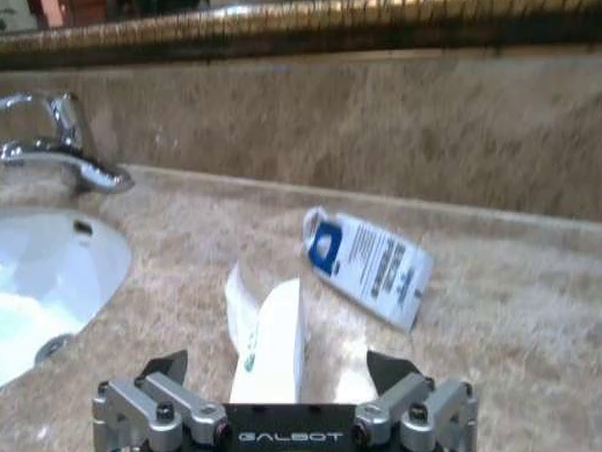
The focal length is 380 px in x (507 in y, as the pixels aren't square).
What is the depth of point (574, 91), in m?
0.350
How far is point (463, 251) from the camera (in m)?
0.368
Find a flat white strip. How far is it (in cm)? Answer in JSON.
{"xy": [268, 337], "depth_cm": 25.5}
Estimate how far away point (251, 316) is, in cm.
28.3
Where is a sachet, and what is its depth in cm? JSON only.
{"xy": [371, 264], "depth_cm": 32.1}
